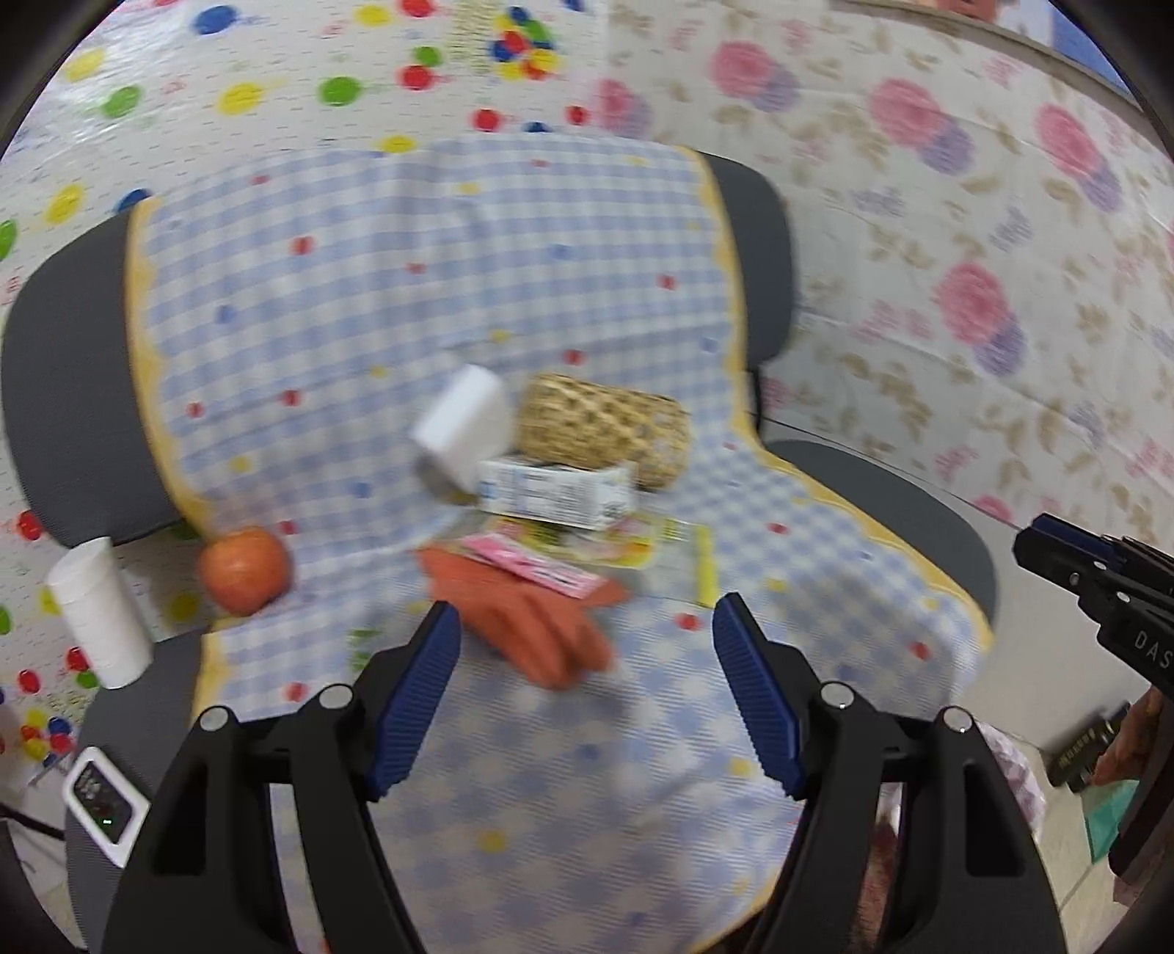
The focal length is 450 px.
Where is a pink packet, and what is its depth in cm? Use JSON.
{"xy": [536, 569], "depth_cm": 28.2}
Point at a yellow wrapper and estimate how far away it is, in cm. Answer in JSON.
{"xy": [660, 550], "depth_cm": 32.9}
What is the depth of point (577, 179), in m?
0.349
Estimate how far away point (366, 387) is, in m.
0.306
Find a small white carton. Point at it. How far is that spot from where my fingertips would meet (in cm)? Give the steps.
Where the fingertips would meet: pixel (584, 613), depth ~ 13.1 cm
Small white carton: pixel (558, 492), depth ~ 32.0 cm
Ahead = object depth - fingertip depth = 32.0 - 13.1 = 18.9 cm
Right of the fingertips ~ -1.9 cm
Down from the fingertips ~ -3.7 cm
Distance = sqrt(ahead**2 + right**2 + down**2) = sqrt(18.9**2 + (-1.9)**2 + (-3.7)**2) = 19.4 cm
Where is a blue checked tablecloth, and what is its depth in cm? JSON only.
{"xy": [353, 307], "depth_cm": 28.1}
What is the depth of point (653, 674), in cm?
23.8
